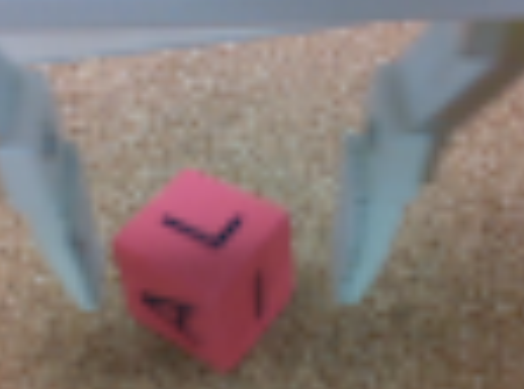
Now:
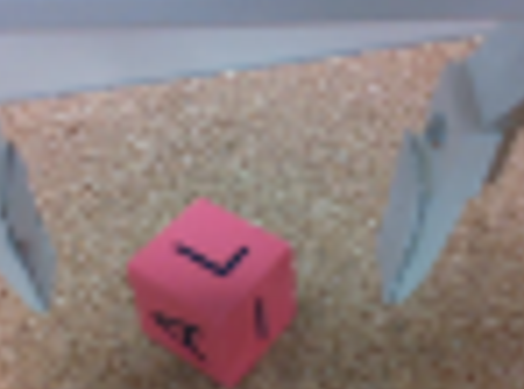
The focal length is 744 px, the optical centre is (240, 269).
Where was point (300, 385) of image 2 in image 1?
[297, 373]
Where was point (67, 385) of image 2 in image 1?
[46, 368]
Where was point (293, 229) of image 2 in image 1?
[293, 207]
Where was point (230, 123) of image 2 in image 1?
[229, 95]
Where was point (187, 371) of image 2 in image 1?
[175, 356]
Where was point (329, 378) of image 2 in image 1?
[328, 364]
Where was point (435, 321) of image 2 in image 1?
[441, 306]
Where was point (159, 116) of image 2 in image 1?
[152, 88]
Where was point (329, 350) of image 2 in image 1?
[328, 335]
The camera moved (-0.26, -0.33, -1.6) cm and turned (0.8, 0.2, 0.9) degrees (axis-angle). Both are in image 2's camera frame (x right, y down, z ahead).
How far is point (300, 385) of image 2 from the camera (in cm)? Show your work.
Same point in image 1: (297, 373)
Lens distortion: small
Without the rotation = (297, 373) rotated by (-0.8, -0.2, -0.9) degrees = (296, 383)
Disparity in x = 296 - 300 = -4 px, too small to triangulate
Estimated depth: about 21.7 cm
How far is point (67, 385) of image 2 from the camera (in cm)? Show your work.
Same point in image 1: (46, 368)
Lens distortion: small
Without the rotation = (46, 368) rotated by (-0.8, -0.2, -0.9) degrees = (45, 382)
Disparity in x = 45 - 67 = -22 px
Pixels from centre = 45 - 240 = -195 px
Depth = (focal length * move right - pixels from centre * move ahead) / disparity = (744 * (-0.26) - (-195) * (-1.6)) / (-22) = (-193.44 - 312) / (-22) = -505.44 / (-22) = 23.0 cm
